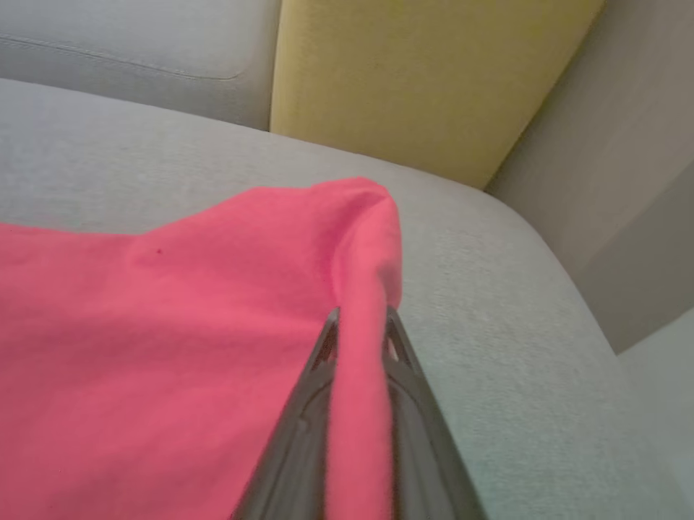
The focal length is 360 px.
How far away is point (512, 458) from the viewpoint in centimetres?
16.8

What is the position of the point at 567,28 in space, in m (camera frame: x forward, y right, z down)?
(0.358, 0.219, -0.231)

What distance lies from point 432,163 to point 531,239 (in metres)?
0.16

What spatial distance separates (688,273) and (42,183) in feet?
1.82

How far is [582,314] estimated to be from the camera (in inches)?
11.20

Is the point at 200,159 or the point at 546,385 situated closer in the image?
the point at 546,385

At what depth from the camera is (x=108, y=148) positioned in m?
0.24

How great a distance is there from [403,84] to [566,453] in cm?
36.0

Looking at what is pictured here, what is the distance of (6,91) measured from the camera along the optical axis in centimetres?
26.6

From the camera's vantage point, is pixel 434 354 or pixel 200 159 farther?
pixel 200 159

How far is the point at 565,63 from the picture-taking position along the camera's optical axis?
38.5 centimetres

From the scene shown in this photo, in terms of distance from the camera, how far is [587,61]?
0.40 metres

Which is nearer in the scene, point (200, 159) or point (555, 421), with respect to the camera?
point (555, 421)

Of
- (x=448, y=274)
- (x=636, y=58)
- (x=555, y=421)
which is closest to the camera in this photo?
(x=555, y=421)

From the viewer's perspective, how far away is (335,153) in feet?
1.14

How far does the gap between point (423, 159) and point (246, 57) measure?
29.3 centimetres

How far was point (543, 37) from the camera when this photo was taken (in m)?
0.36

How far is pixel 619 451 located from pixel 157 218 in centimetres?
29.9

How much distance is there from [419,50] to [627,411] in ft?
1.17

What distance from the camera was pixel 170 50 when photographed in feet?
1.46

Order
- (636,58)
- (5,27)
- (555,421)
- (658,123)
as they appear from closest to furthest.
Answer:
(555,421), (658,123), (636,58), (5,27)

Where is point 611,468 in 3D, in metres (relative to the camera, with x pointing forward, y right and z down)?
(0.181, 0.147, 0.116)

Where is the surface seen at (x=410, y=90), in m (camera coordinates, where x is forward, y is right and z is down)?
(0.391, 0.068, -0.180)
